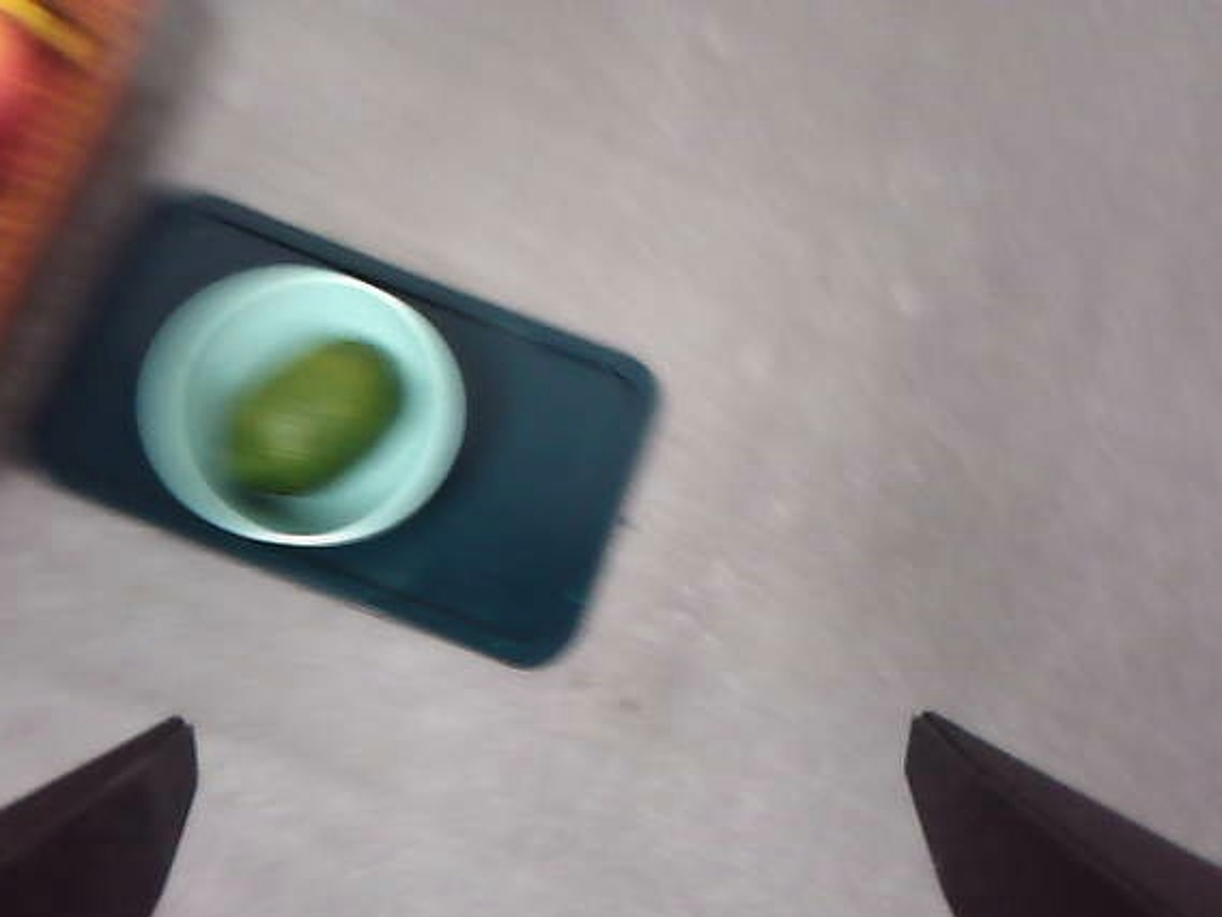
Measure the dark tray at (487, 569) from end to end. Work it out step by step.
Physical size ≈ 26.8 cm
Edge pixels: (87, 324), (613, 527)
Size in pixels = sqrt((613 - 87)^2 + (527 - 324)^2) = 564 px
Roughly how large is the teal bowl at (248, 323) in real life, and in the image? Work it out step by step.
Physical size ≈ 15.1 cm
Edge pixels: (138, 405), (463, 405)
Size in pixels = 463 - 138 = 325 px
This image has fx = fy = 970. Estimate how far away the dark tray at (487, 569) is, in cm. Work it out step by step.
Depth = focal length * physical size / size in pixels = 970 * 26.8 / 564 = 46.1 cm
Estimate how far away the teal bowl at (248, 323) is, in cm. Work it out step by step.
Depth = focal length * physical size / size in pixels = 970 * 15.1 / 325 = 45.1 cm
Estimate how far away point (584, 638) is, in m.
0.448
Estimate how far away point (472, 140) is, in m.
0.517
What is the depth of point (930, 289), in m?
0.516
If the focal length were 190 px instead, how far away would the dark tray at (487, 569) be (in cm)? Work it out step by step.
Depth = focal length * physical size / size in pixels = 190 * 26.8 / 564 = 9.0 cm
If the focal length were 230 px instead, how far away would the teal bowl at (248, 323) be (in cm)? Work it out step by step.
Depth = focal length * physical size / size in pixels = 230 * 15.1 / 325 = 10.7 cm
